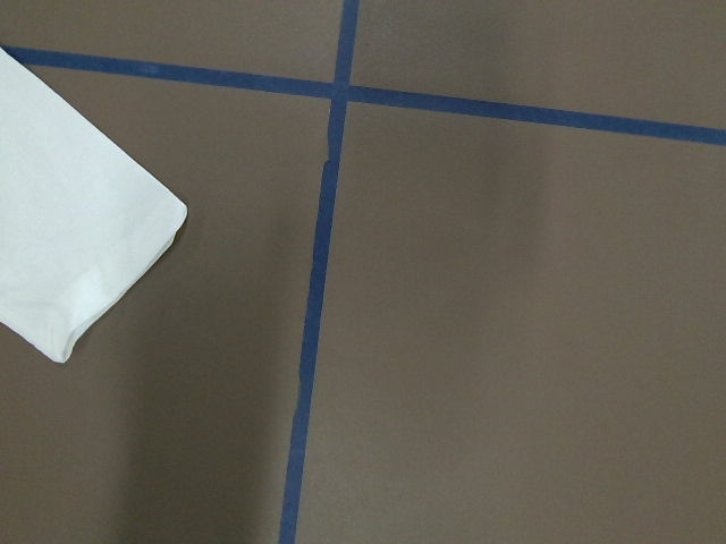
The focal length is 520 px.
- what depth is the spot at pixel (x=77, y=360) at
- About 12.7 inches.
- how far apart the spot at pixel (x=318, y=465) and the spot at pixel (x=633, y=397)
- About 7.9 inches.
- The spot at pixel (x=404, y=65): less than 5 inches from camera? (Y/N)
- N.
- the depth at the spot at pixel (x=65, y=218)?
- About 12.8 inches.
- Does the spot at pixel (x=453, y=73) fall at a range of less than 17 inches from the camera? (Y/N)
- Y.
